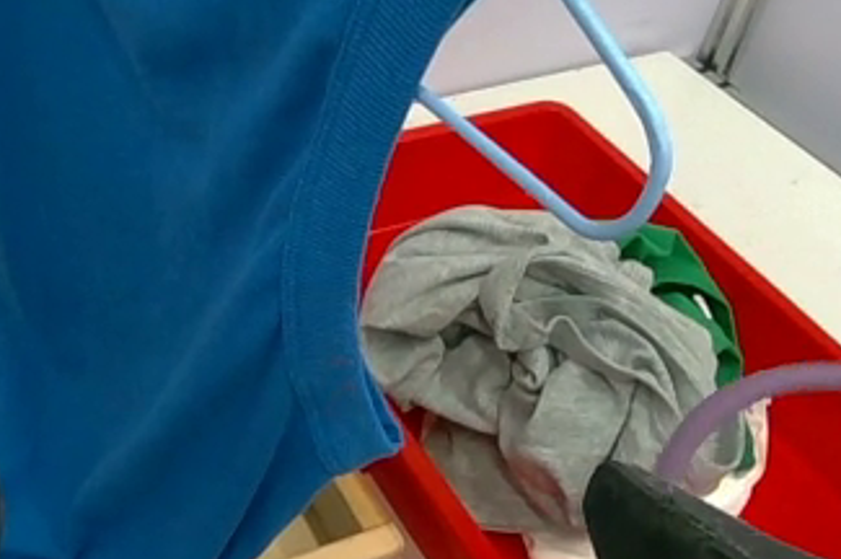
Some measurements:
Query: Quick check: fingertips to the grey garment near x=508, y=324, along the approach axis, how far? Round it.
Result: 11 inches
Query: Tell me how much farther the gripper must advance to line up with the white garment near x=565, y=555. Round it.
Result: 8 inches
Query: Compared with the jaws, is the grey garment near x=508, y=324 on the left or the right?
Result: right
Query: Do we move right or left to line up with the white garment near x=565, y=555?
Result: right
